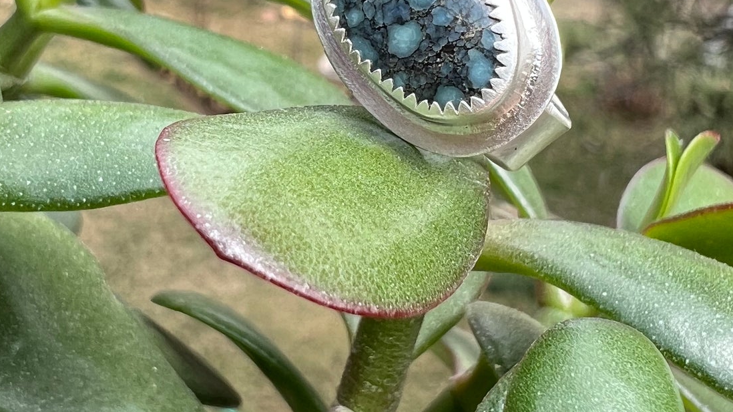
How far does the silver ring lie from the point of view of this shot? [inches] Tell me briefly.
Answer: About 4.0 inches from the camera.
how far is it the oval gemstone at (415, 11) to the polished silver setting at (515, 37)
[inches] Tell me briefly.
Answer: Approximately 0.3 inches.
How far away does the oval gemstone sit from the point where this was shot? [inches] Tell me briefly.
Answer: Estimated at 3.9 inches.
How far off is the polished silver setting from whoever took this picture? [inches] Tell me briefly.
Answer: Depth: 3.9 inches.
